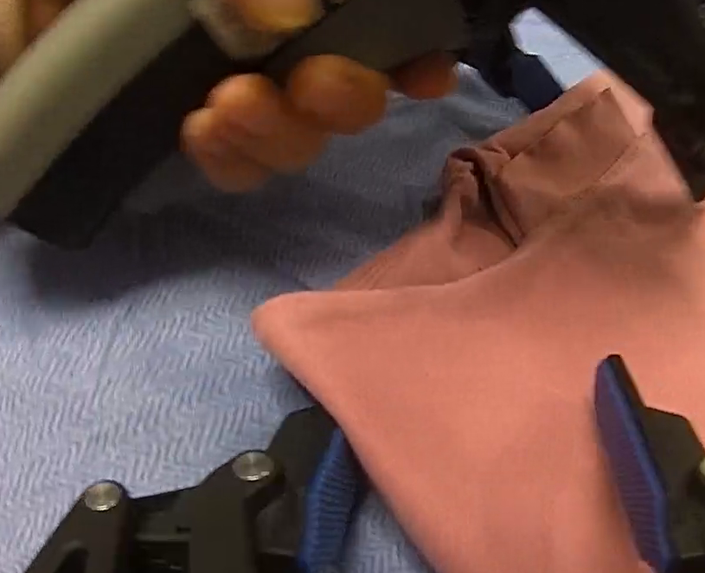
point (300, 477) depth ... 9 centimeters
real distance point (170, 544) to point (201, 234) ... 8 centimeters
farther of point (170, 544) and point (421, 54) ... point (421, 54)
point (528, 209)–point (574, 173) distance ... 3 centimeters
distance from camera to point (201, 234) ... 14 centimeters
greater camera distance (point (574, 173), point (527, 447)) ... point (574, 173)
